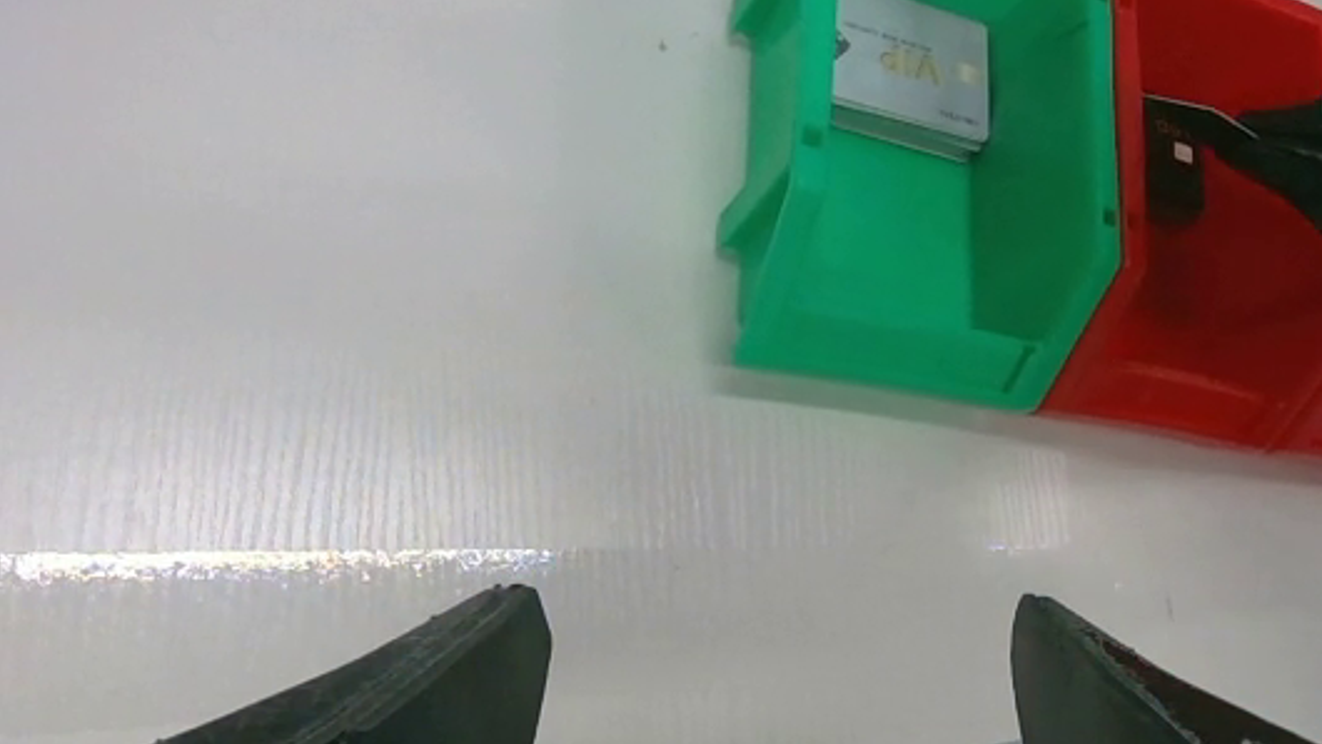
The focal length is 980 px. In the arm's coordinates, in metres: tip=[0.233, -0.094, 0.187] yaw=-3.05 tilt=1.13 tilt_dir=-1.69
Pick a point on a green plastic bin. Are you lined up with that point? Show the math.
Green plastic bin: at (899, 265)
Going straight down, the gripper lands at: (567, 649)
Error right in the picture ≈ 0.118 m
Error up in the picture ≈ 0.152 m
Picture right, in the arm's axes = (cos(yaw), sin(yaw)) = (cos(-3.05), sin(-3.05)) = (-0.996, -0.091)
Picture up, in the arm's axes = (-sin(yaw), cos(yaw)) = (0.091, -0.996)
Move = error right × picture right + error up × picture up = 0.118 × (-0.996, -0.091) + 0.152 × (0.091, -0.996) = (-0.104, -0.162) m
Goal = tip + move = (0.233, -0.094) + (-0.104, -0.162) = (0.129, -0.256) m
Distance to move = √((-0.104)² + (-0.162)²) = 0.193 m
Lined up (within 0.02 m)? 0.193 ≥ 0.02, so no
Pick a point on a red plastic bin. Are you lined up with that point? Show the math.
Red plastic bin: at (1225, 320)
Going straight down, the gripper lands at: (567, 649)
Error right in the picture ≈ 0.275 m
Error up in the picture ≈ 0.151 m
Picture right, in the arm's axes = (cos(yaw), sin(yaw)) = (cos(-3.05), sin(-3.05)) = (-0.996, -0.091)
Picture up, in the arm's axes = (-sin(yaw), cos(yaw)) = (0.091, -0.996)
Move = error right × picture right + error up × picture up = 0.275 × (-0.996, -0.091) + 0.151 × (0.091, -0.996) = (-0.260, -0.175) m
Goal = tip + move = (0.233, -0.094) + (-0.260, -0.175) = (-0.027, -0.269) m
Distance to move = √((-0.260)² + (-0.175)²) = 0.313 m
Lined up (within 0.02 m)? 0.313 ≥ 0.02, so no
